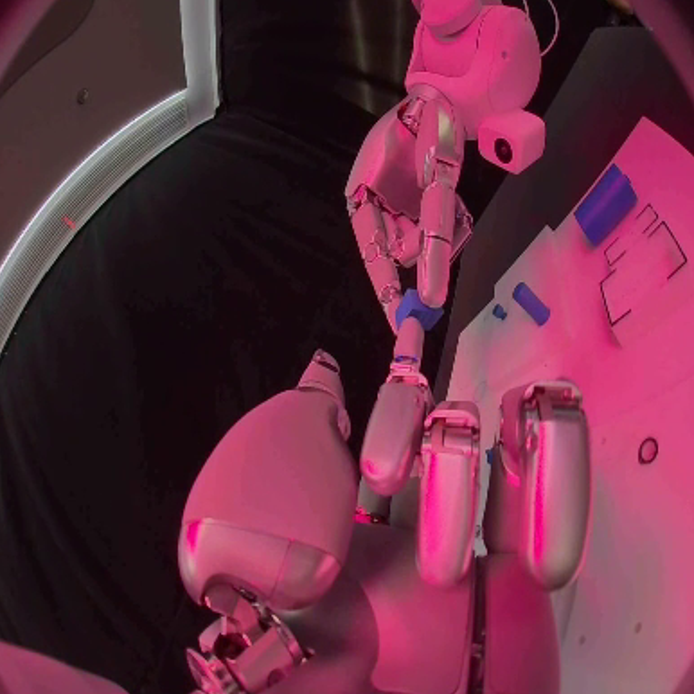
The camera's distance to point 155,281 comes out to 76.3 cm.
Point 272,326 appears at a camera distance of 78.2 cm.
Point 245,139 is at a depth of 113.6 cm.
The 3D distance between point 507,261 and point 283,162 comes to 112.7 cm.
The 3D distance between point 245,139 and point 155,281 comes to 83.1 cm.
